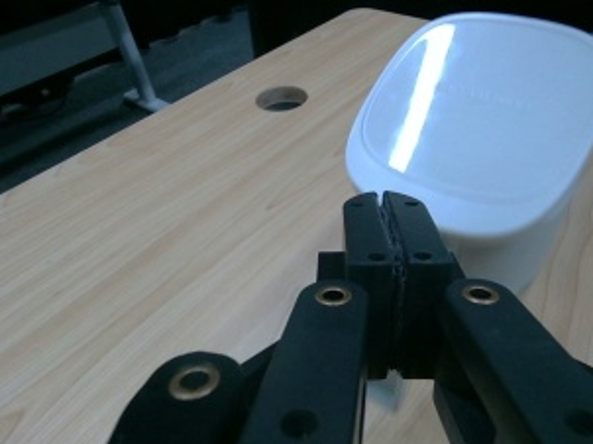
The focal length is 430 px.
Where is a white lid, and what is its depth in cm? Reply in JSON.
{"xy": [480, 116], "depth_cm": 13.3}
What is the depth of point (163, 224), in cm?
29.0
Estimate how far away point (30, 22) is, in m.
1.237
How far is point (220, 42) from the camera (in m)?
2.163
